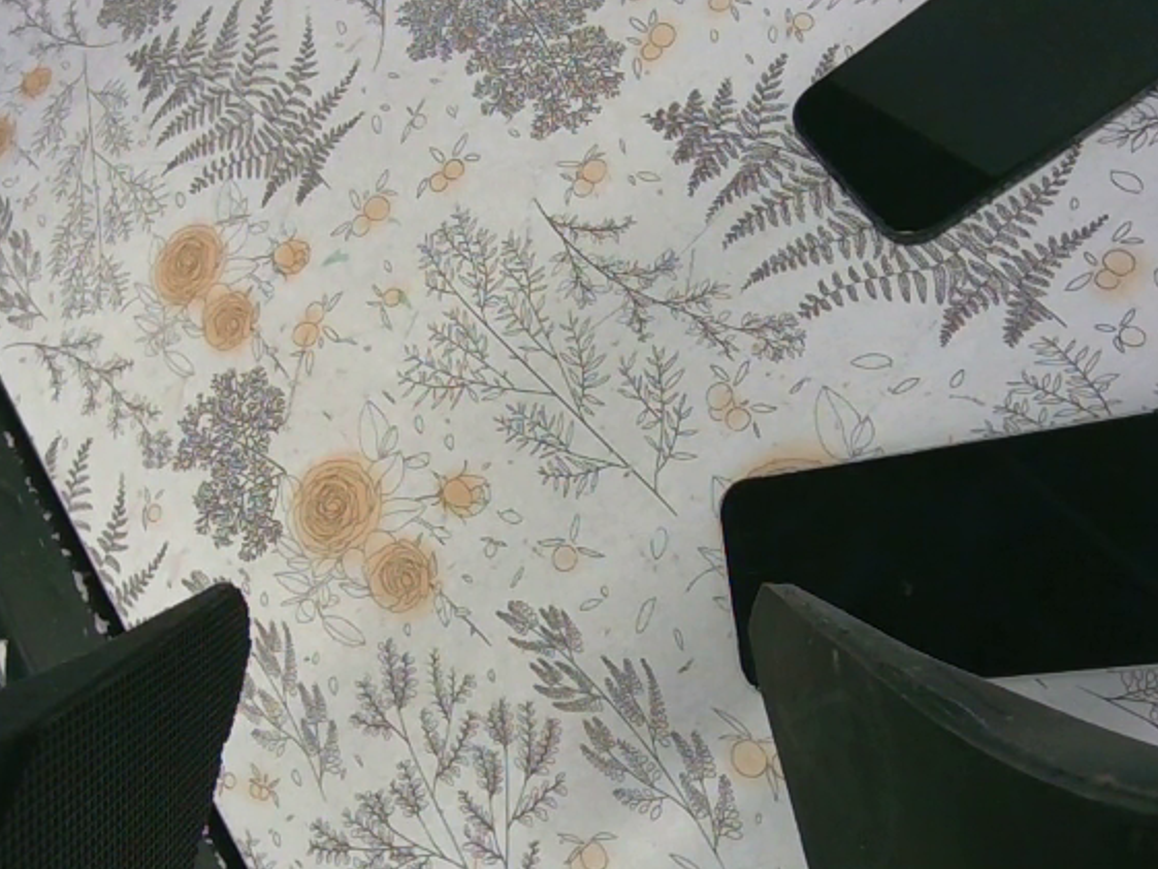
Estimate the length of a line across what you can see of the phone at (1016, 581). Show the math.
Physical span ≈ 6.9 cm
Edge pixels: (999, 438), (1028, 674)
Span in pixels = √((1028 − 999)² + (674 − 438)²) = 238 px
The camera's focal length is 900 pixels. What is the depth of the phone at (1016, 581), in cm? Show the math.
Depth = focal length × physical span / span in pixels = 900 × 6.9 / 238 = 26.1 cm
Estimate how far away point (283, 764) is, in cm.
33.8
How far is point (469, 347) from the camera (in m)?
0.35
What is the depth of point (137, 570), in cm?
38.4
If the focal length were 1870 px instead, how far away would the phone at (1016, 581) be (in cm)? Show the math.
Depth = focal length × physical span / span in pixels = 1870 × 6.9 / 238 = 54.2 cm
